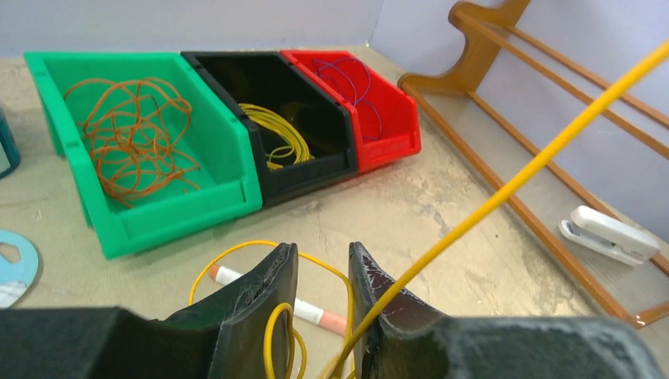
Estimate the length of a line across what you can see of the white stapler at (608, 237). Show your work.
Physical size ≈ 4.4 cm
Endpoints: (601, 254), (616, 220)
Size in the image = √((616 − 601)² + (254 − 220)²) = 37 px
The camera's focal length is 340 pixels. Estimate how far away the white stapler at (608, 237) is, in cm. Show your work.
Distance from the camera = focal length × physical size / size in the image = 340 × 4.4 / 37 = 40.4 cm
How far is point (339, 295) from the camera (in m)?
0.285
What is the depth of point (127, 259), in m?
0.253
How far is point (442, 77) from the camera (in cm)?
64.9
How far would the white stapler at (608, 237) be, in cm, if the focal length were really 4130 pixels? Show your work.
Distance from the camera = focal length × physical size / size in the image = 4130 × 4.4 / 37 = 491.1 cm
